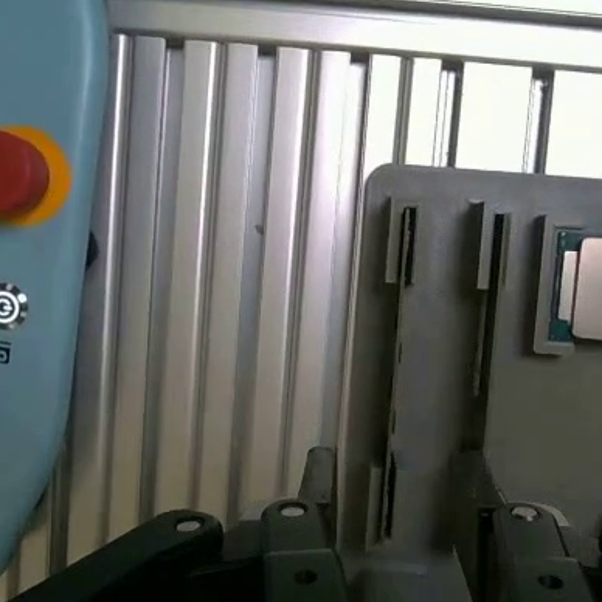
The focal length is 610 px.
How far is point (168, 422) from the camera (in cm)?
27.4
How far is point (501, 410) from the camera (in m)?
0.266
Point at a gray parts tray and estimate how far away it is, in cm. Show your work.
Location: (588, 429)
Edges: (577, 525), (601, 182)
Apparent span = sqrt((601 - 577)**2 + (525 - 182)**2) = 344 px
True span ~ 15.1 cm
Distance from the camera = focal length * true span / apparent span = 610 * 15.1 / 344 = 26.8 cm
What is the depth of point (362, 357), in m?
0.270
